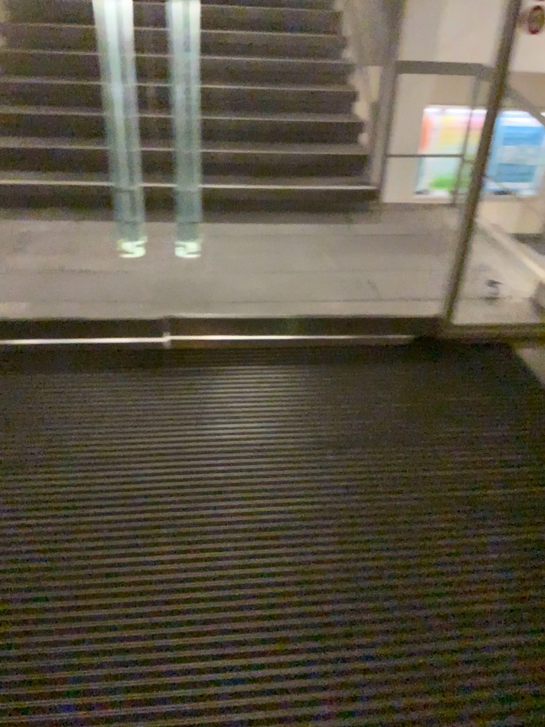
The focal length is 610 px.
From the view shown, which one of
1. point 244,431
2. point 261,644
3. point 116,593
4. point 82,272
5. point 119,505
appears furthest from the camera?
point 82,272

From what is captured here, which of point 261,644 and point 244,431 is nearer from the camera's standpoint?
point 261,644

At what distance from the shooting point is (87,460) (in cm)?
200

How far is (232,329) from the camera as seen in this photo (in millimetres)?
2734

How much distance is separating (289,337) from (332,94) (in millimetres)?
2831

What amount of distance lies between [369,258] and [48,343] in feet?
6.24

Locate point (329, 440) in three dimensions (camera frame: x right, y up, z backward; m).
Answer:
(0.20, -0.30, -2.15)

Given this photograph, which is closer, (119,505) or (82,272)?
(119,505)

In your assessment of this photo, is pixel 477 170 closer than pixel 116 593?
No

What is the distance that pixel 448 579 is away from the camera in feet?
5.45

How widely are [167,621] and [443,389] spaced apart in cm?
143

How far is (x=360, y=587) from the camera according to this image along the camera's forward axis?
5.34ft

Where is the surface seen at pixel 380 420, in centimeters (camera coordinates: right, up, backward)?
(40, -24, -226)

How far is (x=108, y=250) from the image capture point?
139 inches

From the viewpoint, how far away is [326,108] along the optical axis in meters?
4.70

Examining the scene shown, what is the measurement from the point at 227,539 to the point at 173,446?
45 centimetres

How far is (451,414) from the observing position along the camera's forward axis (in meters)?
2.31

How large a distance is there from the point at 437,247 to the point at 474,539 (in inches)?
93.1

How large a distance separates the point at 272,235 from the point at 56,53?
87.6 inches

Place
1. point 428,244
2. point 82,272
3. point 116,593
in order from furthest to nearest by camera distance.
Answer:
point 428,244 → point 82,272 → point 116,593

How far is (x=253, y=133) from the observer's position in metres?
4.50

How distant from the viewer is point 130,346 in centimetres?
257

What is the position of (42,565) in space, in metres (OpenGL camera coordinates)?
(-0.62, -0.57, -1.64)
